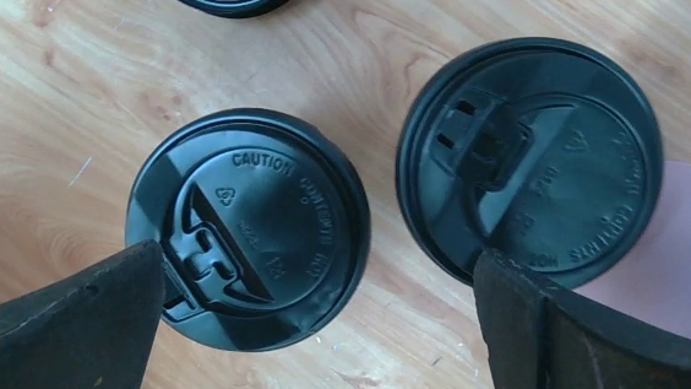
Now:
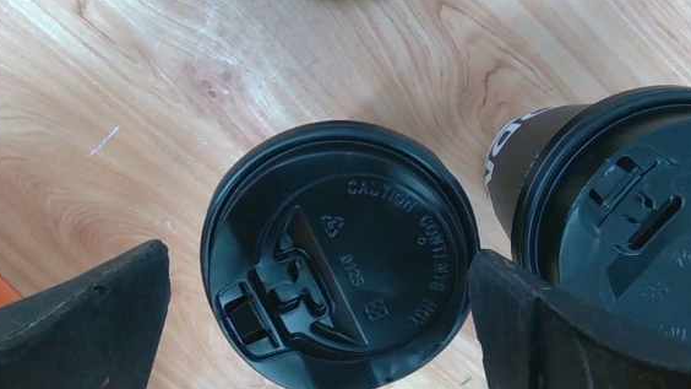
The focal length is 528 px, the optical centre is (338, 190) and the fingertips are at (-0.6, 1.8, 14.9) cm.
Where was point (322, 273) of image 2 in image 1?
[228, 241]
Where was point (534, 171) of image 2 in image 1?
[404, 129]
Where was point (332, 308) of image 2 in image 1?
[241, 272]
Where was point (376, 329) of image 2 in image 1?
[280, 286]
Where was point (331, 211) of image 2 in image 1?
[223, 183]
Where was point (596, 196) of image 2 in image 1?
[445, 140]
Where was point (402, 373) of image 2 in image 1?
[311, 324]
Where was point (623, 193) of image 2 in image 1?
[470, 134]
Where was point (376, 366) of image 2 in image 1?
[286, 319]
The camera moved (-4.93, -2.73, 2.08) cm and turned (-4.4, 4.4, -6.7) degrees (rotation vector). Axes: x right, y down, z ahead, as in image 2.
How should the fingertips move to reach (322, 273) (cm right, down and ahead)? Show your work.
Same point in image 1: (228, 241)
Lens distortion: small
Corrected for the turn = (228, 241) rotated by (4.4, -4.4, 6.7) degrees = (183, 185)
Shift in x = 183 - 322 = -139 px
Pixels from centre = 183 - 338 = -155 px
Depth = (focal length * move right - pixels from centre * move ahead) / shift = (528 * (-4.93) - (-155) * 2.08) / (-139) = (-2603.04 - (-322.4)) / (-139) = -2280.64 / (-139) = 16.4 cm
Right of the camera = (x - centre x) * depth / focal length = (322 - 338) * 16.4 / 528 = -0.5 cm
Down from the camera = (y - centre y) * depth / focal length = (273 - 190) * 16.4 / 528 = 2.6 cm
Offset = (right, down, depth) - fingertips = (-0.5, 2.6, 16.4) - (-0.6, 1.8, 14.9) = (0.1, 0.8, 1.5) cm
Is that point where the fingertips would close? maybe
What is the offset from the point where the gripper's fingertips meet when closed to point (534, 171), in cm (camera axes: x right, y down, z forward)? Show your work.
Same point in image 1: (404, 129)
Lens distortion: small
Corrected for the turn = (404, 129) rotated by (4.4, -4.4, 6.7) degrees = (373, 94)
Shift in x = 373 - 534 = -161 px
Pixels from centre = 373 - 338 = 35 px
Depth = (focal length * move right - pixels from centre * move ahead) / shift = (528 * (-4.93) - 35 * 2.08) / (-161) = (-2603.04 - 72.8) / (-161) = -2675.84 / (-161) = 16.6 cm
Right of the camera = (x - centre x) * depth / focal length = (534 - 338) * 16.6 / 528 = 6.2 cm
Down from the camera = (y - centre y) * depth / focal length = (171 - 190) * 16.6 / 528 = -0.6 cm
Offset = (right, down, depth) - fingertips = (6.2, -0.6, 16.6) - (-0.6, 1.8, 14.9) = (6.8, -2.4, 1.7) cm
Is that point where the fingertips would close? no
